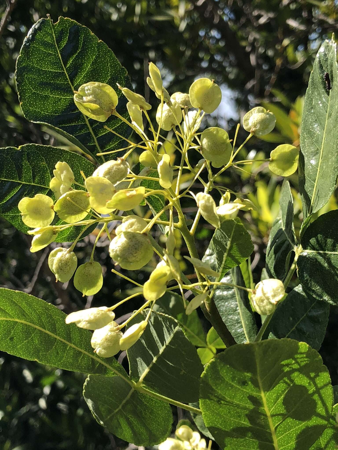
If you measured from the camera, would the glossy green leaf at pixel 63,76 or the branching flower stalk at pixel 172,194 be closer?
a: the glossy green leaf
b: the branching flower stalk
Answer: b
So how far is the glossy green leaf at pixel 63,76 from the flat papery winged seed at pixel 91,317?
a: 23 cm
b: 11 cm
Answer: b
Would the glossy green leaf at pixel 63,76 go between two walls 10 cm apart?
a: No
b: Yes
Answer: b
